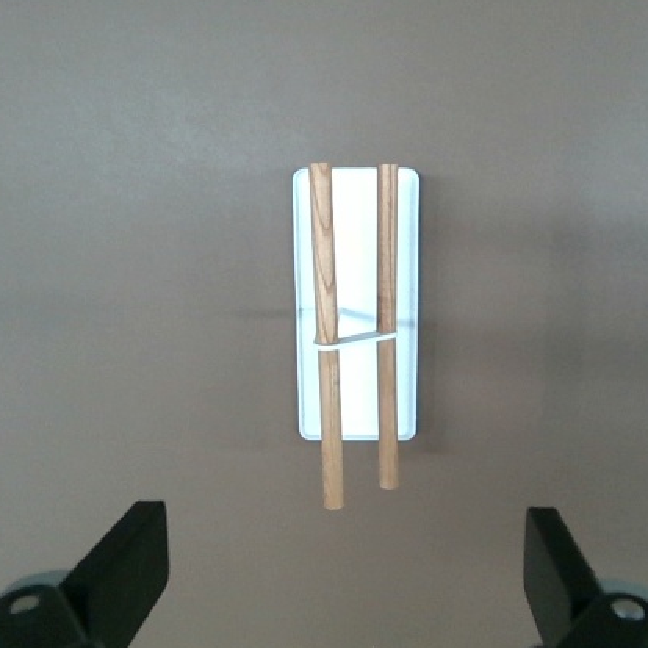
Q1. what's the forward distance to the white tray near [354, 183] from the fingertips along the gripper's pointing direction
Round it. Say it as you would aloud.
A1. fourteen inches

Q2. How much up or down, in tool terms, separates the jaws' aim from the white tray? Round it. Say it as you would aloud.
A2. up five inches

